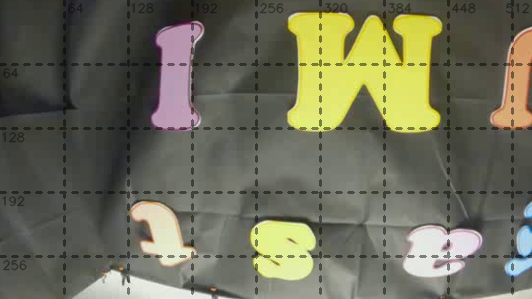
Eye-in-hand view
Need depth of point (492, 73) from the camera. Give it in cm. 60.0 cm.
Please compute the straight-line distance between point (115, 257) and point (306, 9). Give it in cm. 133.5 cm.
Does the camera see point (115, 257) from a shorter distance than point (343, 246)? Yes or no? No.
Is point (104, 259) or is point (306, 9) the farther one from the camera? Point (104, 259).
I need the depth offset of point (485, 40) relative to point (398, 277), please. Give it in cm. -37.9 cm.
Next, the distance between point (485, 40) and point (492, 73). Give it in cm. 9.5 cm.
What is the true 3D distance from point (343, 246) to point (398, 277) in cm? 25.8 cm.
